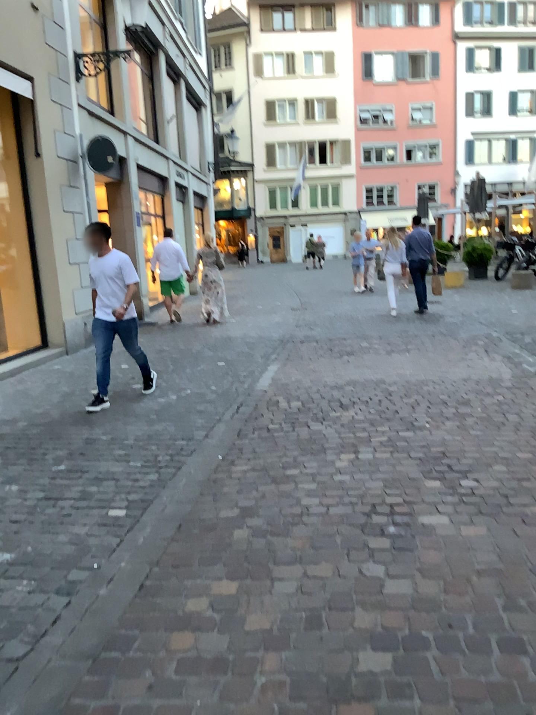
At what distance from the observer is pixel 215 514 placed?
309 centimetres

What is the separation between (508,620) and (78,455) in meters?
2.93

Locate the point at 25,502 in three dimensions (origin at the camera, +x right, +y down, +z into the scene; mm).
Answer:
(-1354, 857, 3336)

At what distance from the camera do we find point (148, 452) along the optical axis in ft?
13.4

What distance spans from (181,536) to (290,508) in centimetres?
56

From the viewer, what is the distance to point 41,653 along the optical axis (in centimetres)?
207

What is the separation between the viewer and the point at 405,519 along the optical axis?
110 inches

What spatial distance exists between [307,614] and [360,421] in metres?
2.35

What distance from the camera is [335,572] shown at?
7.85ft

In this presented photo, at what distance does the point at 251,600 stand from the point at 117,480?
1.60m

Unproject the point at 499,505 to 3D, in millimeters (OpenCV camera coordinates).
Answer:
(1130, 756, 2889)

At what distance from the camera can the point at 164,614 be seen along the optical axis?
7.29 feet

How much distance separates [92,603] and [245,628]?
66 centimetres

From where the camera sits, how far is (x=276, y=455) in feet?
12.6

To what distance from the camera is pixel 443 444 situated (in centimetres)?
382

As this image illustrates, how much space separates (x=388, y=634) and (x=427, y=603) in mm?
231

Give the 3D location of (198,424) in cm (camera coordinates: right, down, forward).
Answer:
(-53, 58, 464)

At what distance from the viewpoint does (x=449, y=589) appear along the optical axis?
222 cm
